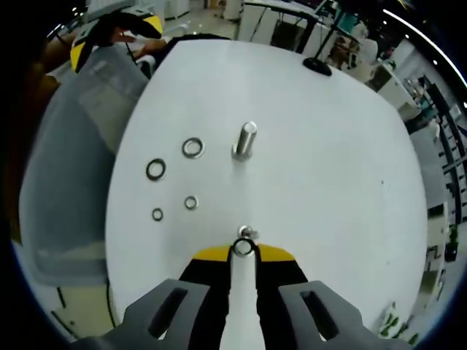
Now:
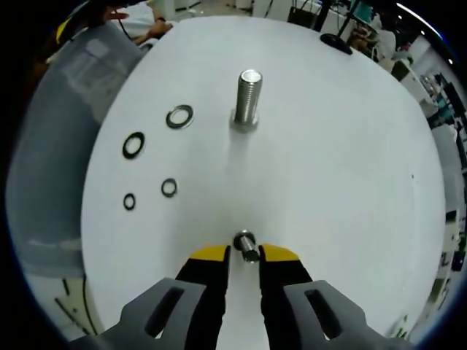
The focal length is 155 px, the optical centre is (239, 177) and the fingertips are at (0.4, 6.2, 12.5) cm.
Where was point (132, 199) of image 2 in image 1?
[159, 212]
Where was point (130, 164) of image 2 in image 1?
[154, 185]
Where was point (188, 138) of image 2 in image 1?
[201, 166]
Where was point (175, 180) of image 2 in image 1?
[195, 197]
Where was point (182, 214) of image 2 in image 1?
[200, 223]
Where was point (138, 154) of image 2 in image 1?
[161, 177]
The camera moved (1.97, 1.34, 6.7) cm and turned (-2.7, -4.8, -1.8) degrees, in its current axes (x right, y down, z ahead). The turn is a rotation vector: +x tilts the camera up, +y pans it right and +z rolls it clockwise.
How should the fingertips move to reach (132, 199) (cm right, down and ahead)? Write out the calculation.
Match in image 1: (159, 212)
Lens distortion: too large to triangulate
Estimated depth ≈ 13.9 cm
Right of the camera ≈ -11.7 cm
Down from the camera ≈ 2.4 cm
From the fingertips = (right, down, depth) − fingertips = (-11.7, 2.4, 13.9) − (0.4, 6.2, 12.5) = (-12.1, -3.8, 1.4) cm
Would closing now pinch that exact spot? no
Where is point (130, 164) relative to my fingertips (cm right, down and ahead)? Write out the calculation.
Match in image 1: (154, 185)
Lens distortion: too large to triangulate
Estimated depth ≈ 14.9 cm
Right of the camera ≈ -12.8 cm
Down from the camera ≈ -1.5 cm
From the fingertips = (right, down, depth) − fingertips = (-12.8, -1.5, 14.9) − (0.4, 6.2, 12.5) = (-13.2, -7.7, 2.4) cm
Would closing now pinch that exact spot? no
